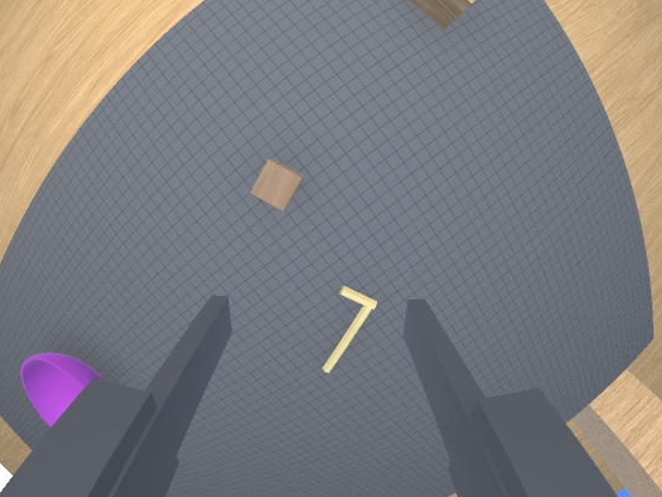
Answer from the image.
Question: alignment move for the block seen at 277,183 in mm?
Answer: left: 28 and up: 40

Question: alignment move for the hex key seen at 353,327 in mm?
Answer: right: 26 and down: 73

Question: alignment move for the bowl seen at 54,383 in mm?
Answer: left: 321 and down: 182

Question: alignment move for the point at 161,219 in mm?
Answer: left: 127 and up: 12

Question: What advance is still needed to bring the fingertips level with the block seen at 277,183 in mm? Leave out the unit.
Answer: 97

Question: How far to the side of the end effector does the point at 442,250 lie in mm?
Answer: right: 94

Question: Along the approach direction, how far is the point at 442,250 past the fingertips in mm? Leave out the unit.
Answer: 121

